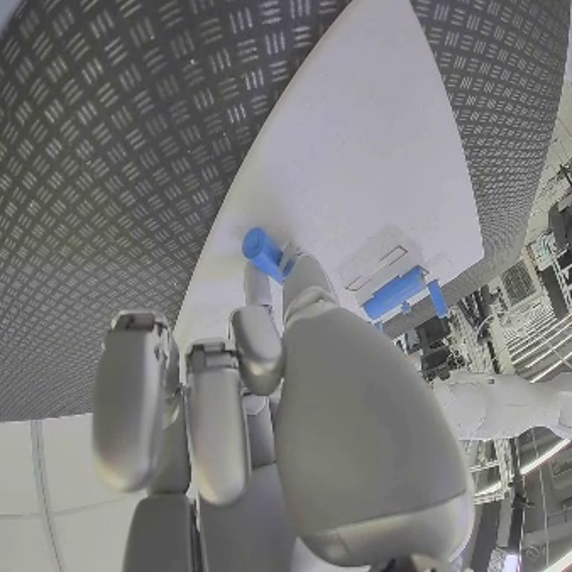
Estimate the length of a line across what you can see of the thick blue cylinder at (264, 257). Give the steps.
Actual size ≈ 1.4 cm
Endpoints: (256, 267), (276, 244)
Size in pixels = √((276 - 256)² + (267 - 244)²) = 30 px
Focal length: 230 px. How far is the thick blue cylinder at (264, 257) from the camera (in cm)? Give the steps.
Distance from the camera = focal length × actual size / size in pixels = 230 × 1.4 / 30 = 10.7 cm
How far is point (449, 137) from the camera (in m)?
0.096
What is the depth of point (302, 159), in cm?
8.9
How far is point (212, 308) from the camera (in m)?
0.161
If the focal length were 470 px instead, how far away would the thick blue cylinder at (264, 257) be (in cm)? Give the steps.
Distance from the camera = focal length × actual size / size in pixels = 470 × 1.4 / 30 = 21.9 cm
